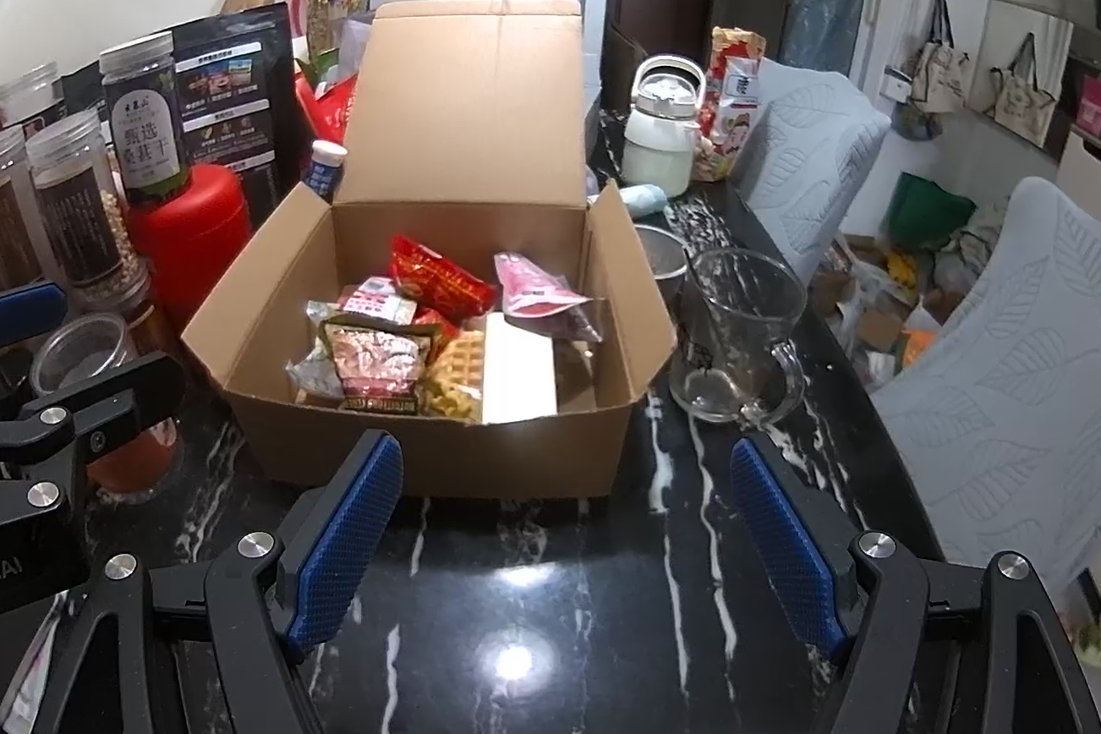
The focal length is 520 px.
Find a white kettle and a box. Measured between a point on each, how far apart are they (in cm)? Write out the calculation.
White kettle: pixel (660, 131), depth ~ 63.6 cm
Box: pixel (467, 116), depth ~ 46.2 cm
Offset in the image plane ~ 21.6 cm
Depth offset = 63.6 - 46.2 = 17.4 cm
Total distance = sqrt(offset in the image plane**2 + depth offset**2) = sqrt(21.6**2 + 17.4**2) = 27.7 cm
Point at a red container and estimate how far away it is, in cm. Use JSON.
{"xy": [189, 238], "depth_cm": 29.8}
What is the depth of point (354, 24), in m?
0.564
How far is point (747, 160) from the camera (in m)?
0.830
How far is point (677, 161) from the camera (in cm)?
66.0
